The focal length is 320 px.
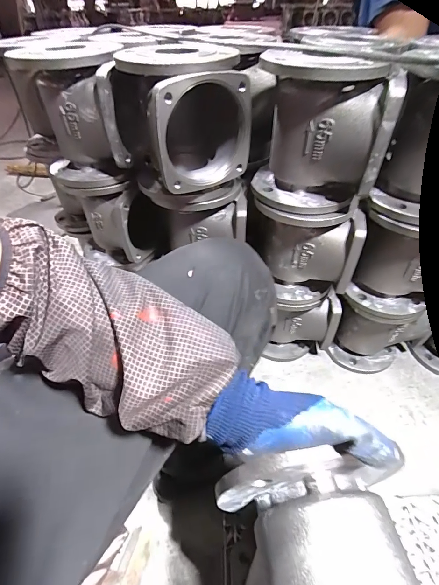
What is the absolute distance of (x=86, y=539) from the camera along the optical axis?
0.807ft

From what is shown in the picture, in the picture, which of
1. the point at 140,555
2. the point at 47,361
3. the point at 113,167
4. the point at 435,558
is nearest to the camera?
the point at 47,361

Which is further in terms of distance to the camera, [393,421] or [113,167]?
[393,421]

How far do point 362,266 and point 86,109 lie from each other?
0.545 meters

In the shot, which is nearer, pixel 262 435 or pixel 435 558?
pixel 262 435

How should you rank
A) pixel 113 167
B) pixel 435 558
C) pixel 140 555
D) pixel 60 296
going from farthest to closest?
1. pixel 113 167
2. pixel 140 555
3. pixel 435 558
4. pixel 60 296

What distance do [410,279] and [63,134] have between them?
25.91 inches

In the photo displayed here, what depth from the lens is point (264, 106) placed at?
1.981ft

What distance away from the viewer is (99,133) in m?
0.524

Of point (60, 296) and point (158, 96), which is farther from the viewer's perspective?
point (158, 96)

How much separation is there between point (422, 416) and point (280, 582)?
0.579 metres

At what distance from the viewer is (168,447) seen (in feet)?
0.976

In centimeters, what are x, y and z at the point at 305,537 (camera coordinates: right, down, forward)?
(6.5, 18.6, 24.3)

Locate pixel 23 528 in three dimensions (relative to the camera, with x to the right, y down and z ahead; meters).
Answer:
(-0.145, 0.175, 0.238)

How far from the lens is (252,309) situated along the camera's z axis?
0.314 m

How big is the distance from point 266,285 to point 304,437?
0.144m

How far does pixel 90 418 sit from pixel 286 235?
42.4 centimetres

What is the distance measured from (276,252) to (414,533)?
0.441 metres

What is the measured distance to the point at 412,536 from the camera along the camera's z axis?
372 mm

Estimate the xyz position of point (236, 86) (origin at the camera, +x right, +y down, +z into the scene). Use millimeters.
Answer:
(23, -282, 438)

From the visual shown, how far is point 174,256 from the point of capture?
327 millimetres

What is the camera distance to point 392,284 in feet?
1.946

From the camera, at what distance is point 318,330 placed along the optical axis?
71.6 centimetres
